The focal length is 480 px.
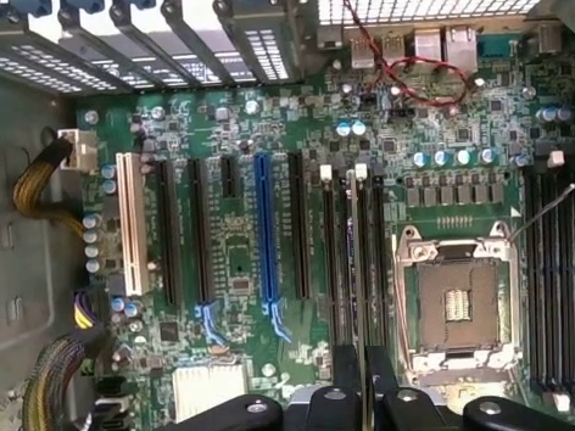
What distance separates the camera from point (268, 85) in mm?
300

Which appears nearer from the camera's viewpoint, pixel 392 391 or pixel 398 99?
pixel 392 391

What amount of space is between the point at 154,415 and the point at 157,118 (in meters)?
0.190

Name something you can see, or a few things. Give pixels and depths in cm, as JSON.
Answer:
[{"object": "socket", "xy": [452, 298], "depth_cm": 29.2}, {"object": "ram", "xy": [356, 256], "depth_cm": 28.9}]

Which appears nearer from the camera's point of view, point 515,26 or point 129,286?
point 515,26

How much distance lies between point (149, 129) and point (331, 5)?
0.458ft

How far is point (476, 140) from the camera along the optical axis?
0.289m

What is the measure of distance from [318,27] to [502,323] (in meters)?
0.209

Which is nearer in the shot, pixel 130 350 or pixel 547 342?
pixel 547 342

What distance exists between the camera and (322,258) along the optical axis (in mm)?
299

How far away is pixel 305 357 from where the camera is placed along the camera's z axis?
0.993ft

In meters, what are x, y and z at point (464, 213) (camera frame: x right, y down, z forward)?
(0.110, -0.001, 0.291)

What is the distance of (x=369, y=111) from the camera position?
29.4 cm

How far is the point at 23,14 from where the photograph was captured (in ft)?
0.640

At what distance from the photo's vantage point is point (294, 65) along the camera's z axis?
261 mm

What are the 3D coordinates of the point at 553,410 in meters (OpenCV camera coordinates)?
(0.169, 0.124, 0.288)

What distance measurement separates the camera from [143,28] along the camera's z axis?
20.1 centimetres

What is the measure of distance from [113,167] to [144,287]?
7.6cm
